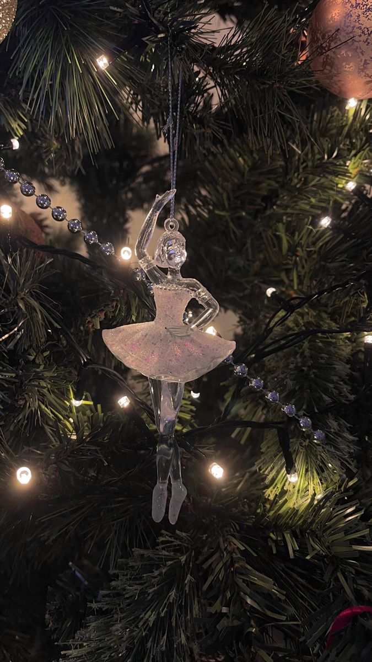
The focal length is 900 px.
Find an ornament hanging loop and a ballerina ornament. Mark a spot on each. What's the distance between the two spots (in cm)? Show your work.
Ornament hanging loop: at (171, 128), depth ≈ 37.9 cm
Ballerina ornament: at (168, 347), depth ≈ 35.7 cm
Difference across the image ≈ 9.1 cm
Depth difference = 37.9 - 35.7 = 2.2 cm
Distance = √(difference across the image² + depth difference²) = √(9.1² + 2.2²) = 9.4 cm
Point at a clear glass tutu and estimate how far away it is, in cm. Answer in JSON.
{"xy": [168, 341], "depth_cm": 35.9}
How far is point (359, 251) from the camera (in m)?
0.424
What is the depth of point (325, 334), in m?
0.421
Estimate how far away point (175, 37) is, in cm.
36.3
